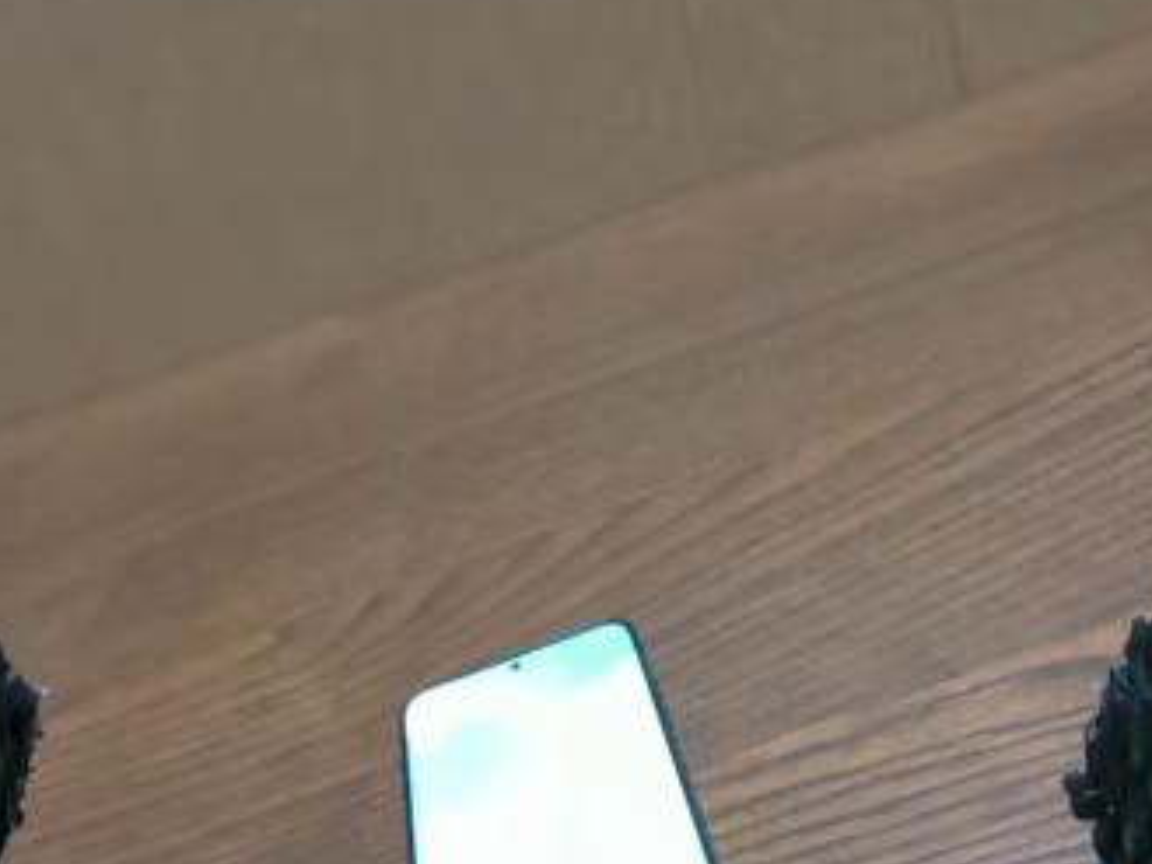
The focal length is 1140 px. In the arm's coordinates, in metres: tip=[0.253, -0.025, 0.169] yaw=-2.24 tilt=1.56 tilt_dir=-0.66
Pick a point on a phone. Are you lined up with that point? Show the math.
Phone: at (554, 806)
Spot straight below the gripper: below the picture
Offset right in the picture ≈ -0.053 m
Offset up in the picture ≈ 0.134 m
Picture right, in the arm's axes = (cos(yaw), sin(yaw)) = (cos(-2.24), sin(-2.24)) = (-0.620, -0.784)
Picture up, in the arm's axes = (-sin(yaw), cos(yaw)) = (0.784, -0.620)
Move = offset right × picture right + offset up × picture up = -0.053 × (-0.620, -0.784) + 0.134 × (0.784, -0.620) = (0.138, -0.042) m
New position = tip + move = (0.253, -0.025) + (0.138, -0.042) = (0.391, -0.067) m
Distance to move = √(0.138² + (-0.042)²) = 0.144 m
Lined up (within 0.02 m)? 0.144 ≥ 0.02, so no
